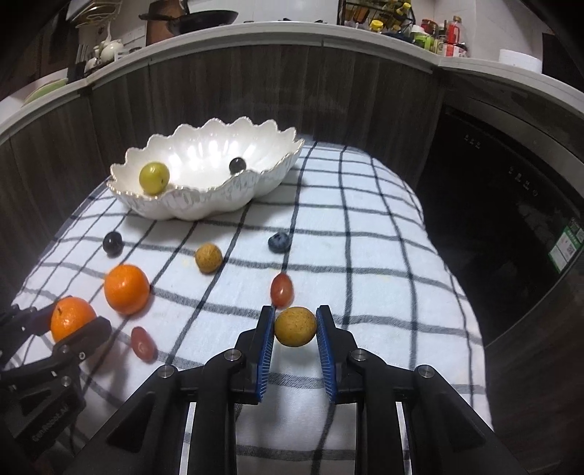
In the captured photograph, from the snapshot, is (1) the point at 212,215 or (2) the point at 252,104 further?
(2) the point at 252,104

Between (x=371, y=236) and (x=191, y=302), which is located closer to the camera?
(x=191, y=302)

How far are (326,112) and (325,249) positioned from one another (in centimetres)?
57.8

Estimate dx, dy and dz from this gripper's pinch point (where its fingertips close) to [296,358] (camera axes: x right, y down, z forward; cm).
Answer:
(0.0, 3.8, 1.7)

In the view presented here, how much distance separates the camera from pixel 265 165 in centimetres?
33.9

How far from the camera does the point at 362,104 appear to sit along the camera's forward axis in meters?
0.568

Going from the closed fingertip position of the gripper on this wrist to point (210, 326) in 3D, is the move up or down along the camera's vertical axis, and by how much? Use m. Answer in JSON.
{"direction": "down", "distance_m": 0.021}

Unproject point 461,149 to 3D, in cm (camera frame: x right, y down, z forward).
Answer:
(44.9, -27.6, 43.5)

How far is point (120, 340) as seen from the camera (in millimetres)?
136

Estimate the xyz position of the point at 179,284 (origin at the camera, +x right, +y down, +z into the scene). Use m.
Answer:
(-0.107, 0.030, 0.186)

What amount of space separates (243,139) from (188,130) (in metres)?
0.114

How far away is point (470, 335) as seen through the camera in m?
0.152

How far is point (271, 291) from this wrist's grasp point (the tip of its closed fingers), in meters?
0.052

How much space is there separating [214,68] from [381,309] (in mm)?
772

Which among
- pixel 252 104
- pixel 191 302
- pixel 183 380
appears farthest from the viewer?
pixel 252 104

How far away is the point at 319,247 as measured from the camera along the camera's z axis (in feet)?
0.751

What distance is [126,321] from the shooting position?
0.151 m

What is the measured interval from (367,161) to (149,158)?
40.2cm

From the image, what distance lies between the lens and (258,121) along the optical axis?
637mm

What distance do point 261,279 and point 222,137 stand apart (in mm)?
313

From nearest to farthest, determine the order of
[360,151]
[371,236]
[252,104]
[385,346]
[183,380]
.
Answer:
[183,380]
[385,346]
[371,236]
[360,151]
[252,104]

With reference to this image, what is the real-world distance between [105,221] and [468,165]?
769 millimetres

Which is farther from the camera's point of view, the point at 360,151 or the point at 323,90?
the point at 323,90

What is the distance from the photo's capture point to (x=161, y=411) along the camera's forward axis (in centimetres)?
4.2

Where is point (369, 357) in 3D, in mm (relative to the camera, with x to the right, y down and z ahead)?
(26, 38, 71)

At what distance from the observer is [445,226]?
552 mm

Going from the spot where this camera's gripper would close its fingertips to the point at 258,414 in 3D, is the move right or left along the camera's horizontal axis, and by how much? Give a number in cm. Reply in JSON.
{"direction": "left", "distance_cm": 2.4}
